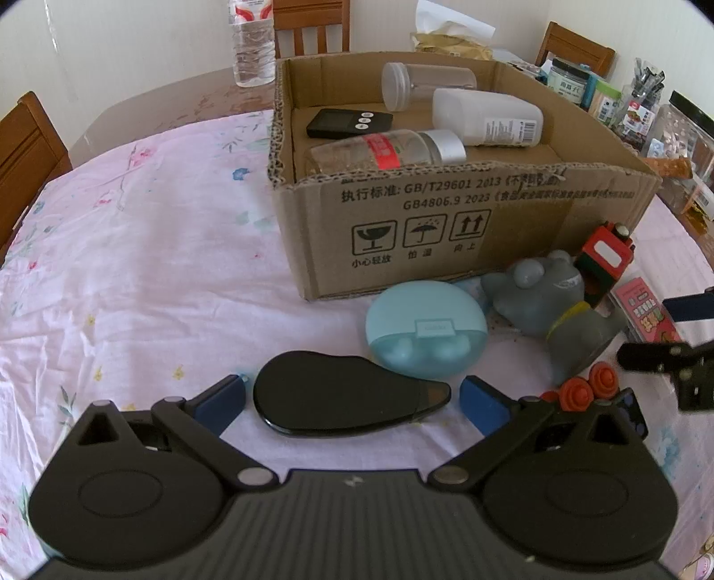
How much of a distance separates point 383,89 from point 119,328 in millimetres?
317

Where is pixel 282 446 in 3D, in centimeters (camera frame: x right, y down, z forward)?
(-3.1, 6.4, 13.4)

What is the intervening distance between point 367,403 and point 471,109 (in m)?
0.229

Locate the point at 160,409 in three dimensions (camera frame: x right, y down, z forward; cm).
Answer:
(-5.6, 3.2, 8.2)

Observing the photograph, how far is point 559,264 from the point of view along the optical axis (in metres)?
0.143

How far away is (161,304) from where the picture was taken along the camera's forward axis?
0.173 m

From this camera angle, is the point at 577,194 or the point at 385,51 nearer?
the point at 577,194

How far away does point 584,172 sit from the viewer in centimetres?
13.1

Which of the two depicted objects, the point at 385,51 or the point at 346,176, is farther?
the point at 385,51

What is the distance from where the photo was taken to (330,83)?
287mm

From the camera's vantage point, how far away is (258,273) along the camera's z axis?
0.618ft

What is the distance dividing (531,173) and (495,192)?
0.021 meters

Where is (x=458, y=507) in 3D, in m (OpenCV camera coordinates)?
(0.019, 0.037, 0.049)

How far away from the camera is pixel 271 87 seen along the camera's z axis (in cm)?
38.6

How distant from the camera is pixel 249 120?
0.308 meters

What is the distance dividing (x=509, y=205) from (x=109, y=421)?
180 millimetres

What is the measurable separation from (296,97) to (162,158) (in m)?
0.150

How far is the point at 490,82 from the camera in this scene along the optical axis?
1.002ft

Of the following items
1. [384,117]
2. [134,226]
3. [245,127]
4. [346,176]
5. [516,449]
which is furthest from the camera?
[245,127]

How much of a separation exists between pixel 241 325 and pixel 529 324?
148 millimetres

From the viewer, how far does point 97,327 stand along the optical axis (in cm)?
16.1

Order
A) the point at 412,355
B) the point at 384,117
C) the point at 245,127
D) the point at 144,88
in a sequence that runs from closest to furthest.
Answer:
the point at 412,355 → the point at 384,117 → the point at 245,127 → the point at 144,88

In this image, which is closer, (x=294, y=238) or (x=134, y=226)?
(x=294, y=238)
